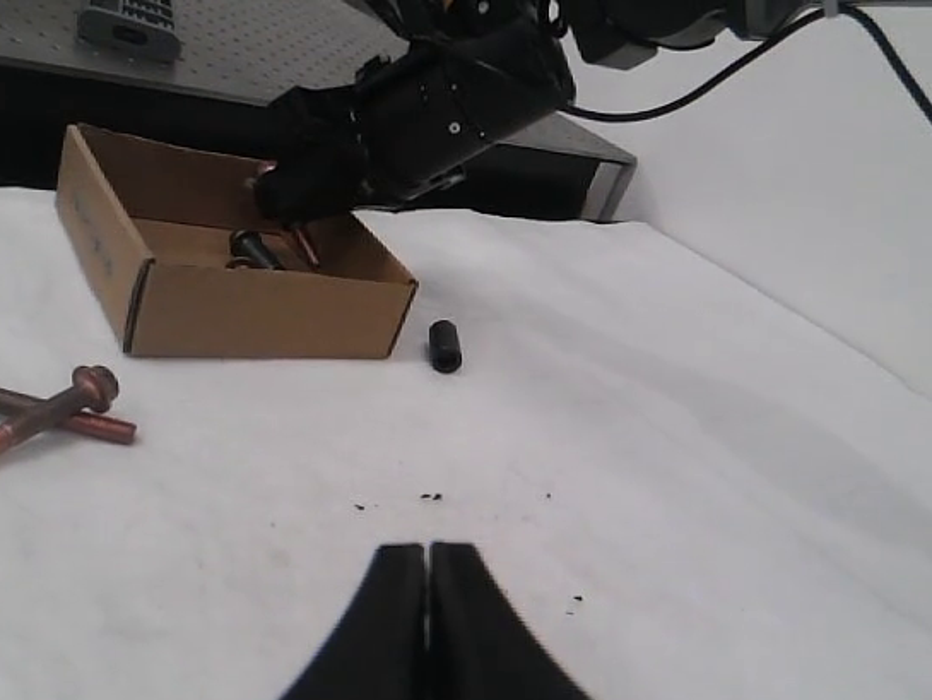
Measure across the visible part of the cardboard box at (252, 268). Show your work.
Actual size: about 18.6 cm
Opposite edges: (67, 231), (409, 301)
Apparent size = sqrt((409 - 67)^2 + (301 - 231)^2) = 349 px
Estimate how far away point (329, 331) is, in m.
0.44
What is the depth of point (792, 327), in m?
0.79
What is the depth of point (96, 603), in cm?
27.4
